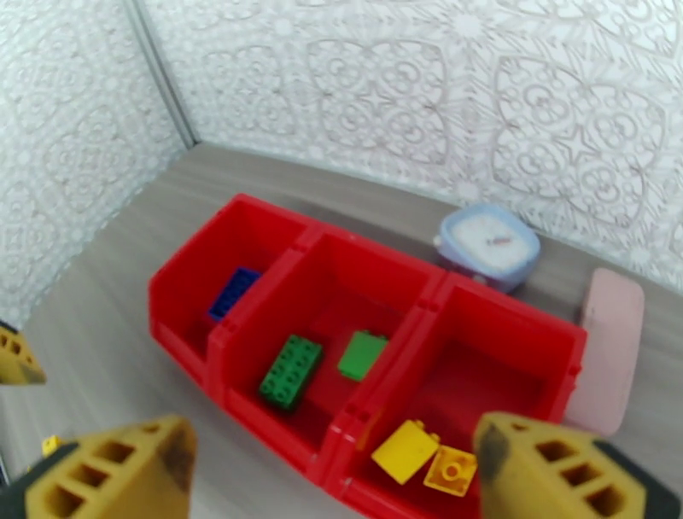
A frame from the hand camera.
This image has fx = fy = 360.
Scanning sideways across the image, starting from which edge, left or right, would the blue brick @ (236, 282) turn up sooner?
left
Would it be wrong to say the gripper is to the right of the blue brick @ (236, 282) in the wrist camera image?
no
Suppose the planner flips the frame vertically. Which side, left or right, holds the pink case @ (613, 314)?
right
